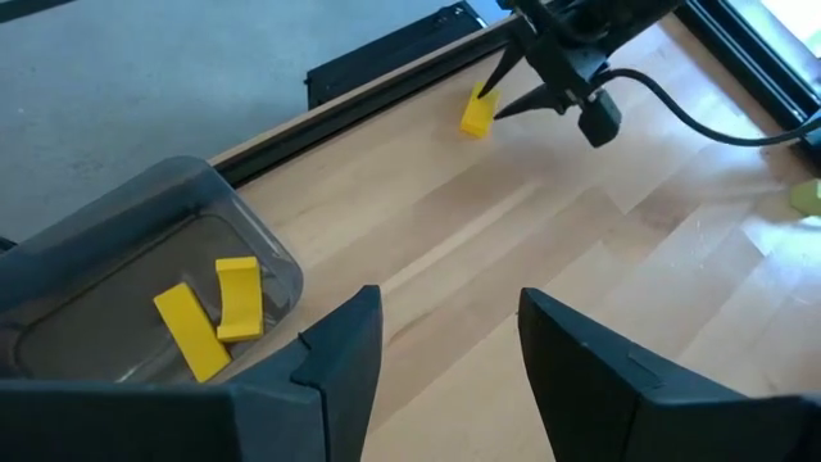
Q1. Work out how much the end effector should move sideways and vertically to point at the yellow block at (186,320).
A1. Left: 18.3 cm, down: 11.1 cm

Q2. From the fingertips, how far forward (along the gripper axis) is the yellow block at (186,320)?
A2. About 17.4 cm

